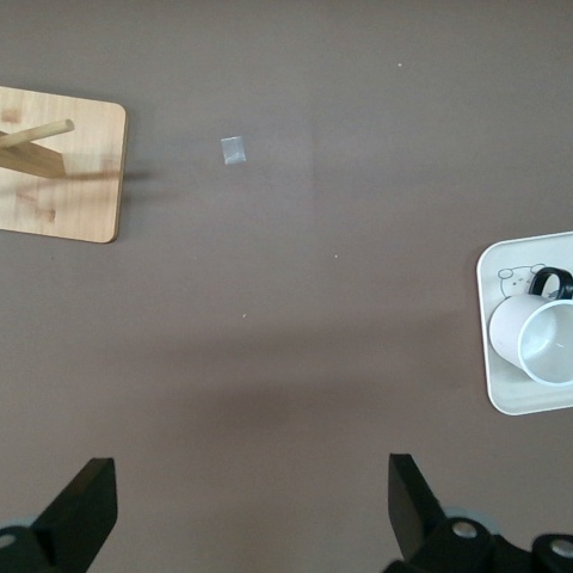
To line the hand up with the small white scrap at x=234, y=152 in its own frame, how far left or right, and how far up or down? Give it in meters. left 0.049 and up 0.193
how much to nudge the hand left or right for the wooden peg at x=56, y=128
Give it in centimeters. left 18.0
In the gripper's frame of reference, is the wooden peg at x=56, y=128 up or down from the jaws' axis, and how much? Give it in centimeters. up 17.9
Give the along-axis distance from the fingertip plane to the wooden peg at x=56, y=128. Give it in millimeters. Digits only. 235
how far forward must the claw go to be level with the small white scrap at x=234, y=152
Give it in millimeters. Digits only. 401
